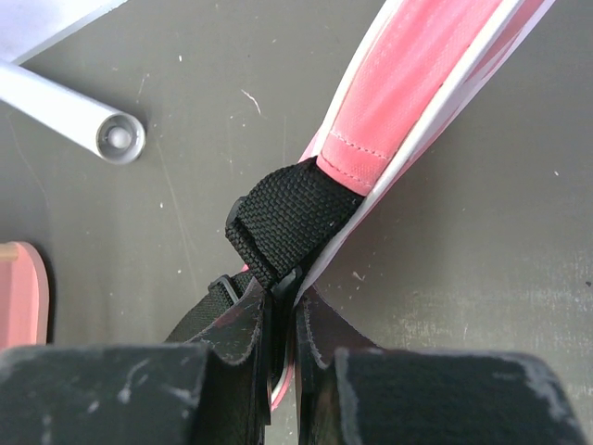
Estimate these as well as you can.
Estimate depth: the black webbing strap located at (281, 226). Answer in inches.
=> 4.1 inches
I need the width of the black webbing strap located at (281, 226). Answer in inches.
=> 1.4 inches
